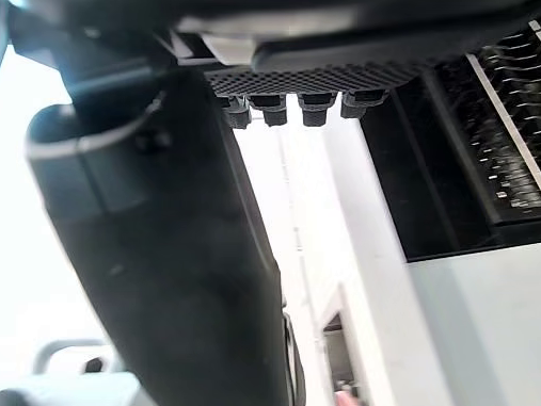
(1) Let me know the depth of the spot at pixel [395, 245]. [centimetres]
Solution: The depth is 24.2cm.
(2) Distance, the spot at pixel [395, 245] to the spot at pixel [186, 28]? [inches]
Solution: Around 9.0in.
